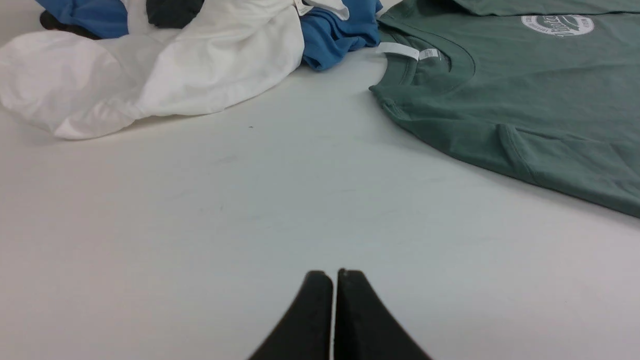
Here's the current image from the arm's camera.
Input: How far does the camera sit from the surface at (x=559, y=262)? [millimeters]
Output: 287 millimeters
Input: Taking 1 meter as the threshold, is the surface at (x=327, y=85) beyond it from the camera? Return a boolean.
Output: false
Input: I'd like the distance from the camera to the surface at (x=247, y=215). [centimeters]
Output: 32.9 centimeters
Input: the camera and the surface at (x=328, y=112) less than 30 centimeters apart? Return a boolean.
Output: false
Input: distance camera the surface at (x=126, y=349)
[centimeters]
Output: 25.3 centimeters
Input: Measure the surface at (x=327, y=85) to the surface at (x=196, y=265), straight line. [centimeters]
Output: 24.3 centimeters
